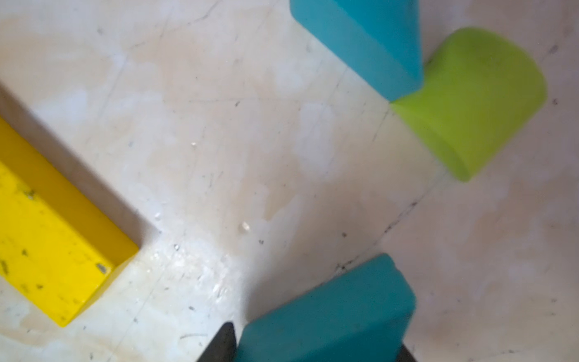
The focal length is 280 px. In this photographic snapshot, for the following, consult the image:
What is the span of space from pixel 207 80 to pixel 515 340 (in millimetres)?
144

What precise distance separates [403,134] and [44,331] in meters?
0.151

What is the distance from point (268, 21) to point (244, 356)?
99 millimetres

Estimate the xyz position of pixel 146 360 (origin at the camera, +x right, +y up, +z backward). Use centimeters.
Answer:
(-5.6, -6.5, -11.0)

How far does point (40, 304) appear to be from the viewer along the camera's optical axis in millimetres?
92

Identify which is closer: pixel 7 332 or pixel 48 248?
pixel 48 248

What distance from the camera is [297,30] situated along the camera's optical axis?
3.57 inches

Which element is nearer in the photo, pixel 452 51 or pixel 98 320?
pixel 452 51

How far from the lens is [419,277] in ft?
0.329

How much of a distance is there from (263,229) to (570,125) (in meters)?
0.110

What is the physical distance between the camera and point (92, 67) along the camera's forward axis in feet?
0.313

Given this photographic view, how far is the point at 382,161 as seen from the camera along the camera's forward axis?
0.095 metres

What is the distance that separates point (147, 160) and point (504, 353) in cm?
14.9

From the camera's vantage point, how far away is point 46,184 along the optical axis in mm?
92

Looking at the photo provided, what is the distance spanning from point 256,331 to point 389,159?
72mm

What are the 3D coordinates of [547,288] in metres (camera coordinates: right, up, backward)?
(0.095, -0.037, -0.099)

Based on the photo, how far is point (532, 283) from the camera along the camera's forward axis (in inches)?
3.89

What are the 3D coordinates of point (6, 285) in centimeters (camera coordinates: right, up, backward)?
(-10.6, -3.7, -10.8)

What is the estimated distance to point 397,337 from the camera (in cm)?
7.0

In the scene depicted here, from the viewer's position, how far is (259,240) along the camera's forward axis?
10.1cm
